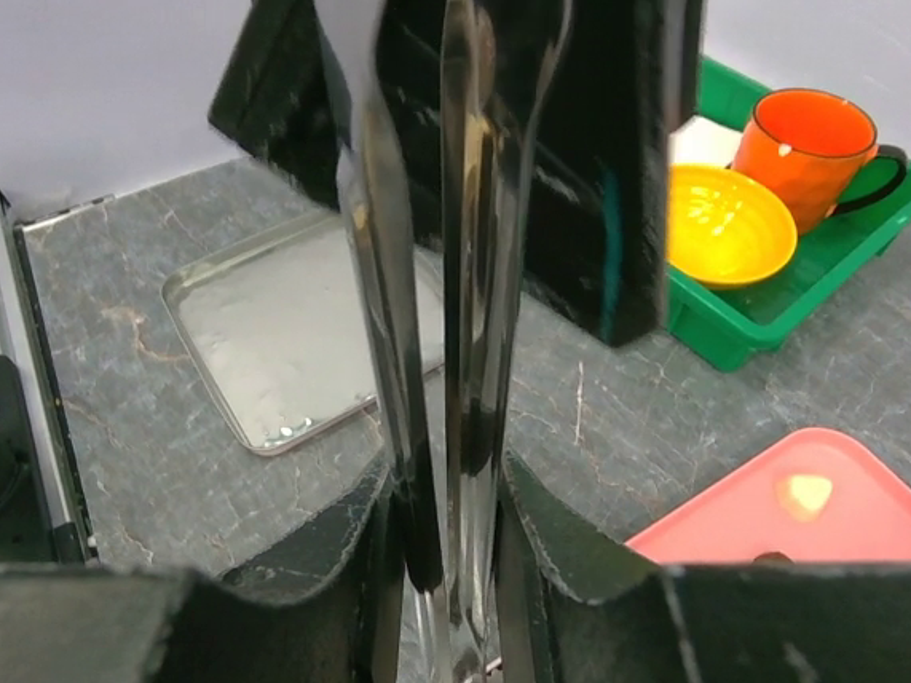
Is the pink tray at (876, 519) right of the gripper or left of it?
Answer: right
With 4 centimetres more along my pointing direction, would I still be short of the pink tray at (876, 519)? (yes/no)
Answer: yes
